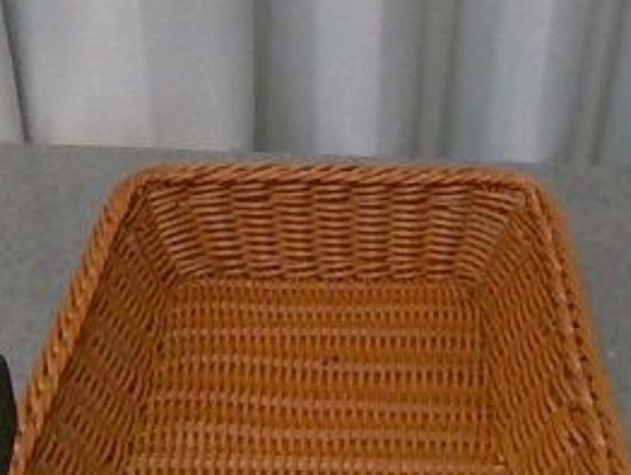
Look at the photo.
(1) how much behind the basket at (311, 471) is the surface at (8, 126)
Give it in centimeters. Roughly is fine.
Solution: 26
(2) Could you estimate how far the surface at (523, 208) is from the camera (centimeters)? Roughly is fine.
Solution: 52
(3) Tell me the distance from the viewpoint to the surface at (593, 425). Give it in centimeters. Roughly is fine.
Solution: 39
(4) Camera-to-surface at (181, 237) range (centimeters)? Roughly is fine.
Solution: 55
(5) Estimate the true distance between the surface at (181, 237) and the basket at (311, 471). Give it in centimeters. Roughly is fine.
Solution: 17
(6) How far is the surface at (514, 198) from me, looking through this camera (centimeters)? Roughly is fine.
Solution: 53
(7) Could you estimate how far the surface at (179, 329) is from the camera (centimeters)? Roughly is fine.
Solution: 52
